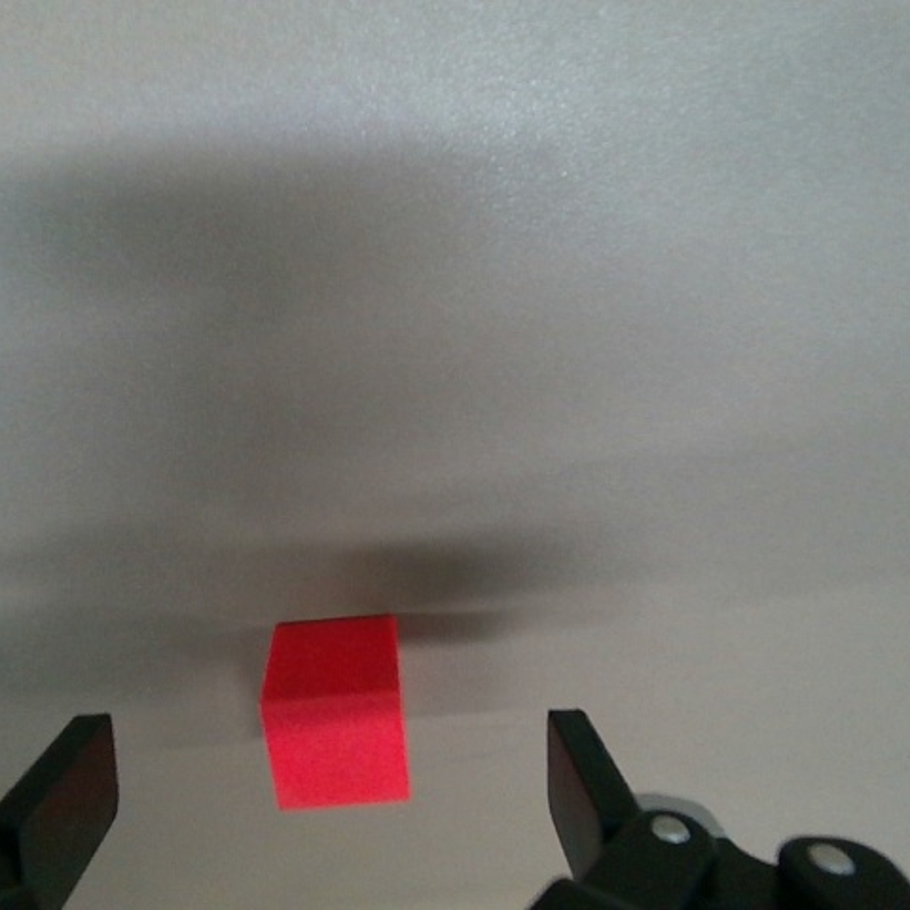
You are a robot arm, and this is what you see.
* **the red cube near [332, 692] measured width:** 0.035m
